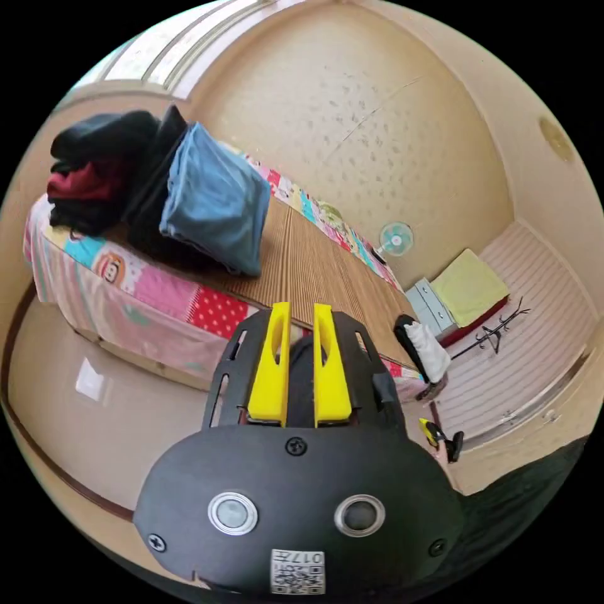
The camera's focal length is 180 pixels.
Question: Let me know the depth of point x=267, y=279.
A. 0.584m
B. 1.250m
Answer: A

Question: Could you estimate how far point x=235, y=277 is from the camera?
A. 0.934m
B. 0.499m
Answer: B

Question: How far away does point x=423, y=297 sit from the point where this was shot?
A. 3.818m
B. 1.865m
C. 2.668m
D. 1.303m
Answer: C

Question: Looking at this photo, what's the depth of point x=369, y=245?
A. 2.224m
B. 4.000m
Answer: A

